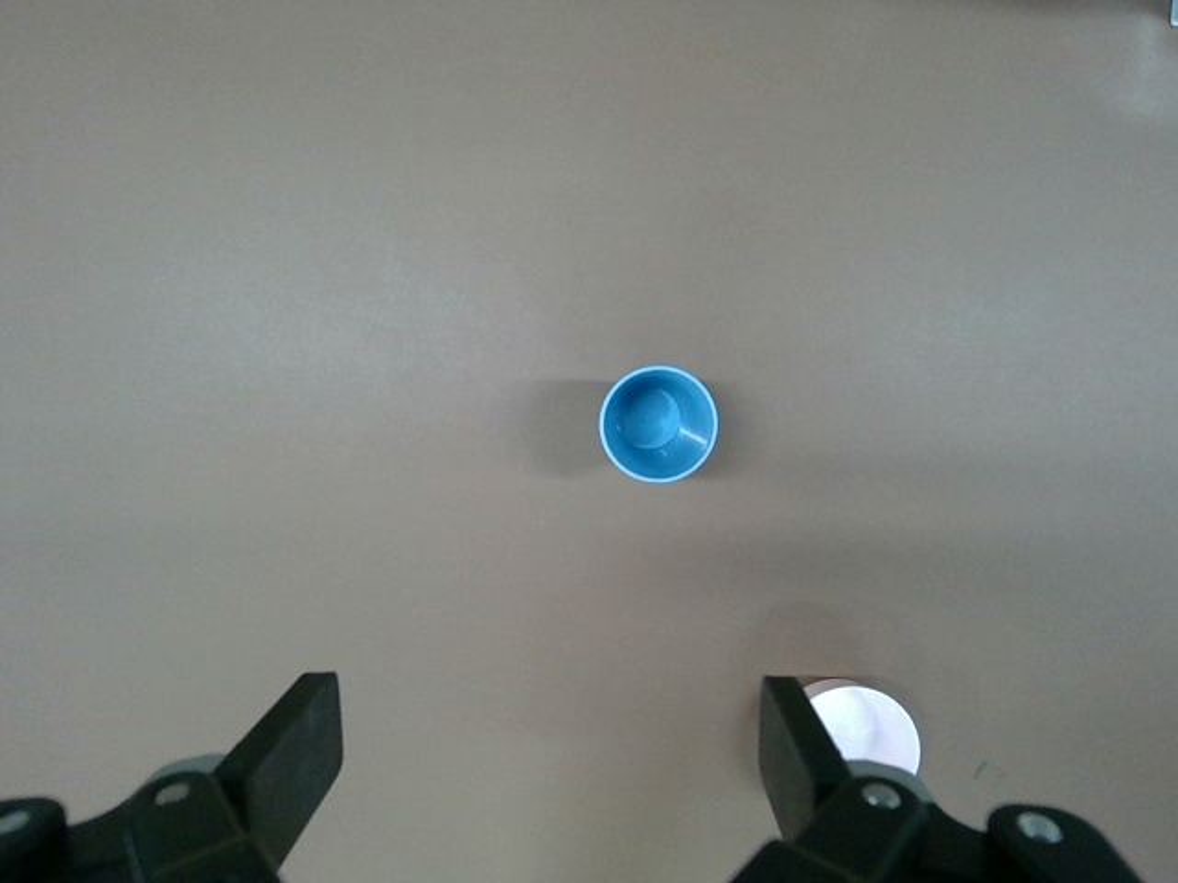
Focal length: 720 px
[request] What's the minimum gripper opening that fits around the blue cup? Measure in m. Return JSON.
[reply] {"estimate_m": 0.092}
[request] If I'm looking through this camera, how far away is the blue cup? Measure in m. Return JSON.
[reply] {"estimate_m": 0.603}
